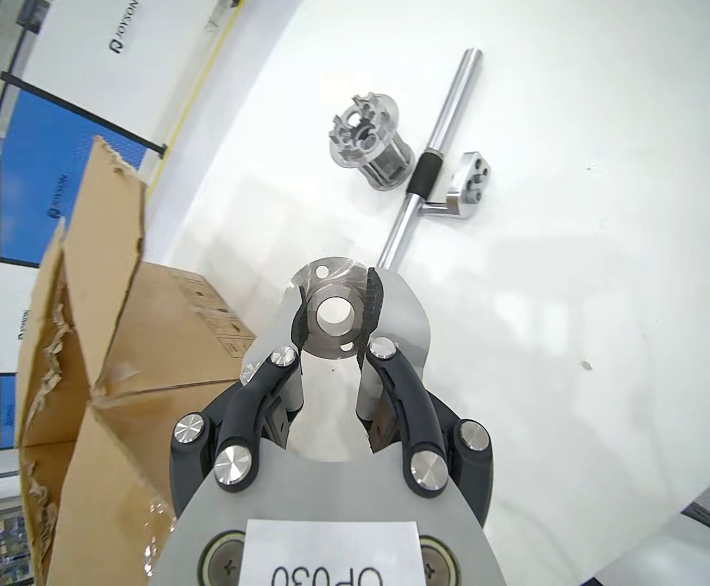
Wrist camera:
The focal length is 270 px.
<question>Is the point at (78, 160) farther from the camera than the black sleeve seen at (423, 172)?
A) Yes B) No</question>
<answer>A) Yes</answer>
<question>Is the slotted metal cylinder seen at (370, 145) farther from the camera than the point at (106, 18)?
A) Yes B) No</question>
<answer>B) No</answer>
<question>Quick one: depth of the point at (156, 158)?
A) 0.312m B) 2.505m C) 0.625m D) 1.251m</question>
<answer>B) 2.505m</answer>
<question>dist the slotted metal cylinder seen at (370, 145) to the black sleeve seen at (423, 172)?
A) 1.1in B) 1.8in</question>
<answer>B) 1.8in</answer>
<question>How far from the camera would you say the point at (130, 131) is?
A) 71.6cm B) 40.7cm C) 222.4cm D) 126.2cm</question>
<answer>C) 222.4cm</answer>
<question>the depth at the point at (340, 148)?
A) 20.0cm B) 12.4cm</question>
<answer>A) 20.0cm</answer>
